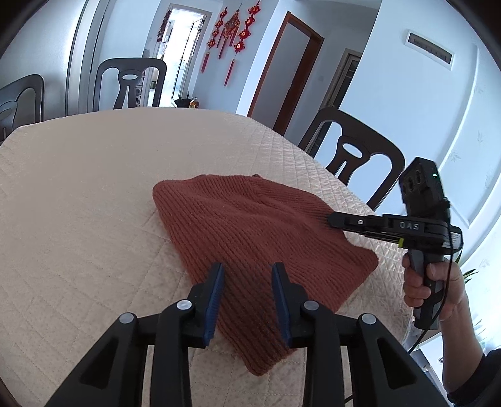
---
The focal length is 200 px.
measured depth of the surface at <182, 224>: 6.3 inches
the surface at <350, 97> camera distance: 50.1 inches
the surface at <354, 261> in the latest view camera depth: 6.7 inches
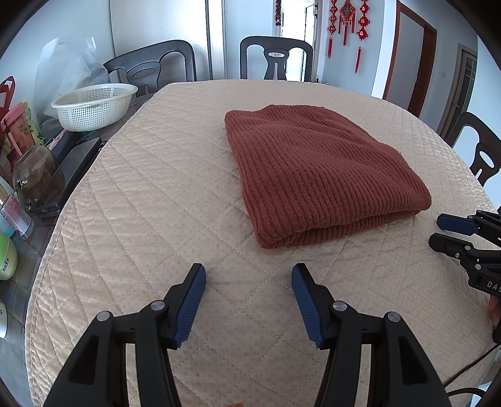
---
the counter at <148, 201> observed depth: 6.6 inches
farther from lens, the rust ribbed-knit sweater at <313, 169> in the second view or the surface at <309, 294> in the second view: the rust ribbed-knit sweater at <313, 169> in the second view
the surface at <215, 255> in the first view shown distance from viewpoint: 5.5 inches
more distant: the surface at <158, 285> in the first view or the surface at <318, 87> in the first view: the surface at <318, 87> in the first view
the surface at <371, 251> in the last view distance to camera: 5.3 inches
